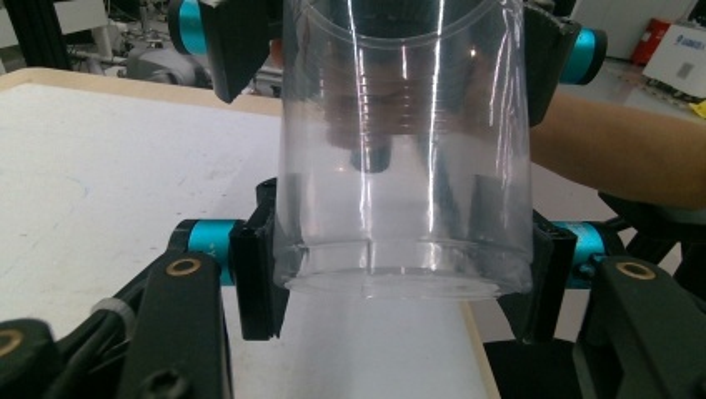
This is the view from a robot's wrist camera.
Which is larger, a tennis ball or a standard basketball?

A standard basketball is larger than a tennis ball.

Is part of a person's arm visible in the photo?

Yes, a bare arm can be seen on the right side.

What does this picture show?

A clear plastic cup is held between black gripper jaws with shiny blue parts, above a white tabletop, with a person's arm behind it on the right.

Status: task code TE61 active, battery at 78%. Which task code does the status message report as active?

The active task code is TE61.

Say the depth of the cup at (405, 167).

roughly 78 mm

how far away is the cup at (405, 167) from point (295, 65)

roughly 37 mm

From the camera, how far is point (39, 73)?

roughly 539 mm

